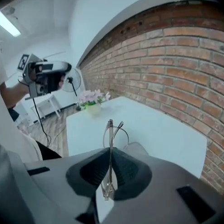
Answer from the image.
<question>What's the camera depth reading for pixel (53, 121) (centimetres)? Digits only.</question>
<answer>181.3</answer>
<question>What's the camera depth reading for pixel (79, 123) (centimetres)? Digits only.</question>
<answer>44.4</answer>
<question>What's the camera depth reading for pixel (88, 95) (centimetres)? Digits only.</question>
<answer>41.0</answer>
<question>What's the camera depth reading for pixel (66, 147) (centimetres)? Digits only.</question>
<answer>104.5</answer>
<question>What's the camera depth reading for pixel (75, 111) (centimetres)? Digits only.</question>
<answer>205.8</answer>
